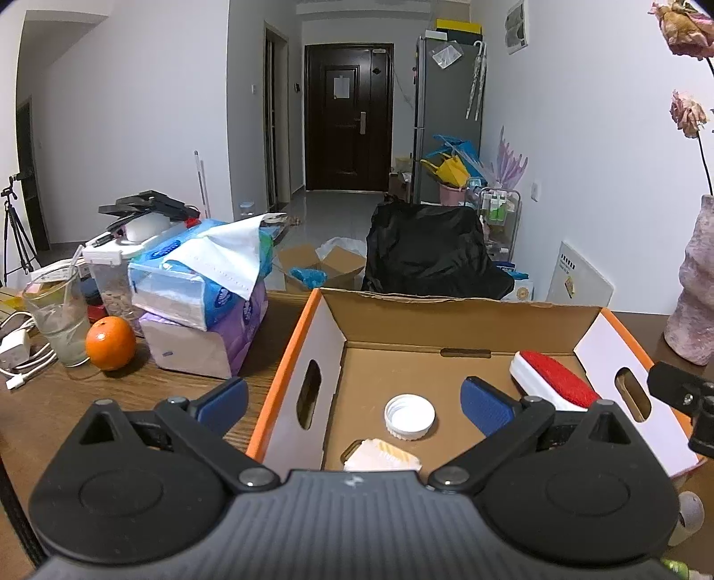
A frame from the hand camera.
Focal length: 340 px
- Along the viewing direction, how far away is the open cardboard box?
- 32.9cm.
- How wide is the white round lid, for grasping purposes?
- 4.2cm.
- Quick one: depth of the straw?
- 28.4cm.
